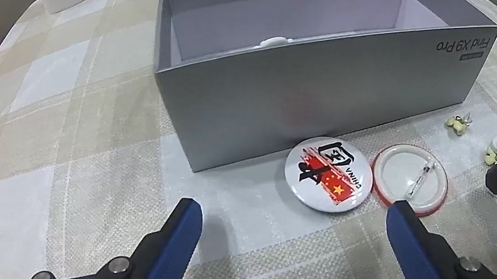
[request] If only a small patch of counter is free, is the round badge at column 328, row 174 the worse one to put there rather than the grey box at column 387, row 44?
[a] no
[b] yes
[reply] [a] no
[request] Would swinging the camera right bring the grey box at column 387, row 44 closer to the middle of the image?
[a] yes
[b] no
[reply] [a] yes
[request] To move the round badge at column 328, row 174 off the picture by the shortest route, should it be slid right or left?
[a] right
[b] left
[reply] [a] right
